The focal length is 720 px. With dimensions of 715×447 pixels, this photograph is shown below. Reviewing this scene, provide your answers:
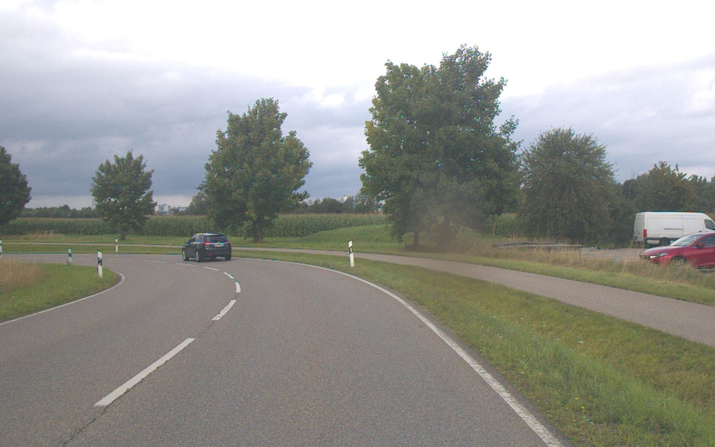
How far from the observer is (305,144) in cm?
6048

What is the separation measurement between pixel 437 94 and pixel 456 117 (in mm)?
1763

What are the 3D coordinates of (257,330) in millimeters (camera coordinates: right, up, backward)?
(-1504, -1524, -10798)

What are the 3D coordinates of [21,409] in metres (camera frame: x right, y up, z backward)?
(-2.90, -1.53, -6.23)

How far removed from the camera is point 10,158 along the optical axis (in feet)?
252

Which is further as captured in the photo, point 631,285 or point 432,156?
point 432,156

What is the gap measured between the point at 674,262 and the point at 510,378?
1929 centimetres

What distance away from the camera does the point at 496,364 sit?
796 cm

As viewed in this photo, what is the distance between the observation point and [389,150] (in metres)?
45.3

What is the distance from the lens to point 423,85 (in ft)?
143

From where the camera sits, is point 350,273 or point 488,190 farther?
point 488,190

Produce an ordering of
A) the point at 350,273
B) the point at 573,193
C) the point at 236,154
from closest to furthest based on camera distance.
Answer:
the point at 350,273
the point at 573,193
the point at 236,154

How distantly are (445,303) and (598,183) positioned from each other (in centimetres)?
4086

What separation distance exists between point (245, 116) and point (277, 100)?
2877 mm

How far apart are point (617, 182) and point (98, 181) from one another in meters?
46.3

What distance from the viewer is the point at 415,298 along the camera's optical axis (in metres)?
15.2

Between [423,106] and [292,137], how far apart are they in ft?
71.4

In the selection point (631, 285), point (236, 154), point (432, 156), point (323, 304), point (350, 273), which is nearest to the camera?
point (323, 304)

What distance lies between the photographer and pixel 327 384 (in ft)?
23.0

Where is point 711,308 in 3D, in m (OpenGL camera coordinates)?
(7.12, -1.63, -14.37)

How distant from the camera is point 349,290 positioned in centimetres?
1760

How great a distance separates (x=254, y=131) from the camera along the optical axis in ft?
189

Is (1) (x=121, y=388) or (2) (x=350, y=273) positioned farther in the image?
(2) (x=350, y=273)
